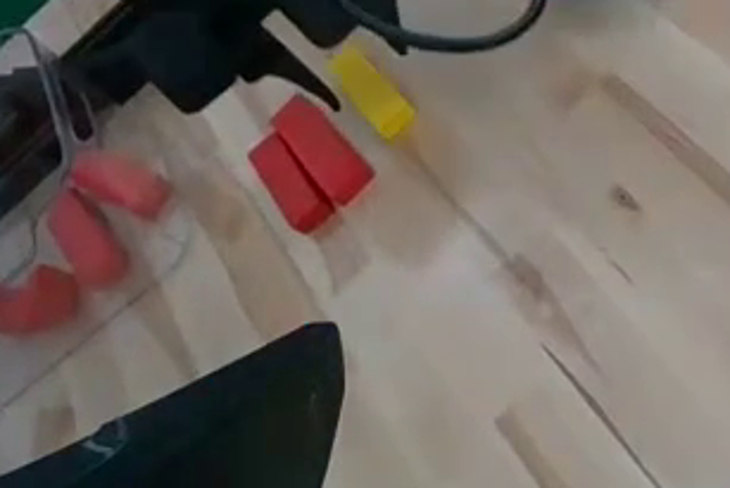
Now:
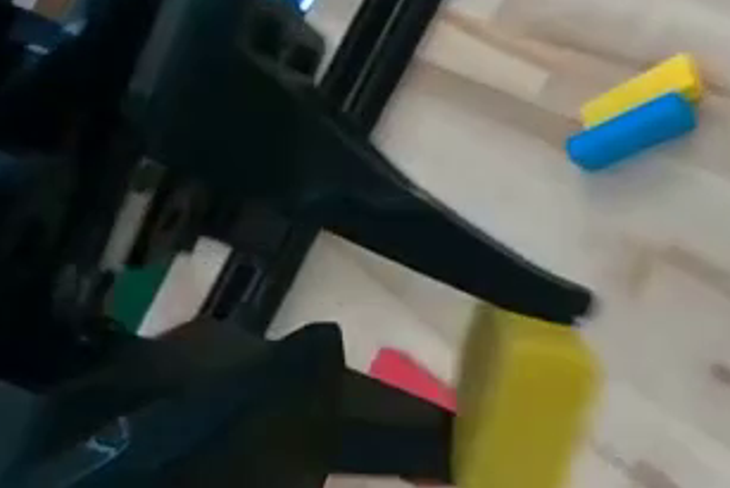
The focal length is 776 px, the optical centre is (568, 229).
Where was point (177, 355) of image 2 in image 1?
moved
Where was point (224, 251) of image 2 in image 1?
out of view
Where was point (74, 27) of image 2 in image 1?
moved
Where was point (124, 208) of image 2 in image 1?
moved
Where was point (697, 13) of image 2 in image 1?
out of view
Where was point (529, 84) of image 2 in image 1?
out of view
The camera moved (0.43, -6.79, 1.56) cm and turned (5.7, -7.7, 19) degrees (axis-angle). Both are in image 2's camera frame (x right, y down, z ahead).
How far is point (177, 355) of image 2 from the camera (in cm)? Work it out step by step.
Same point in image 1: it moved, so can't triangulate
Depth by eye ≈ 13.3 cm
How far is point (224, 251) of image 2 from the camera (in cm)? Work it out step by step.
Same point in image 1: out of view, so can't triangulate
Depth by eye ≈ 70.2 cm
